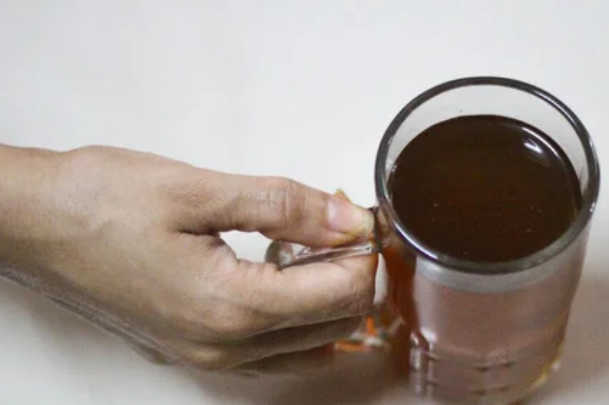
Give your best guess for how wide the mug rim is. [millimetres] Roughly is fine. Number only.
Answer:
74
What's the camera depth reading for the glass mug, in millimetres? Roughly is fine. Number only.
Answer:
545
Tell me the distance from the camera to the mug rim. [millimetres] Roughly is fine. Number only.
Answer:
523
